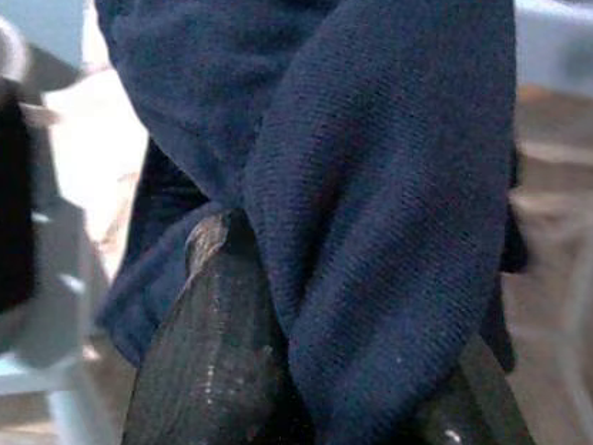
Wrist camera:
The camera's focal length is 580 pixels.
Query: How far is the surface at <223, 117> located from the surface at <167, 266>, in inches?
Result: 1.3 in.
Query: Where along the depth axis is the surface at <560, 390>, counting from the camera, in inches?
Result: 39.2 in.
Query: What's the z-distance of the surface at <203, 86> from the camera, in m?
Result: 0.084 m.
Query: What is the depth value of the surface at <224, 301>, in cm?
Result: 6.2 cm.
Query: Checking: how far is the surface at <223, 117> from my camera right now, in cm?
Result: 8.3 cm.
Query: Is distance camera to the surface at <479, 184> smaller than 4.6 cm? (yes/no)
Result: No.
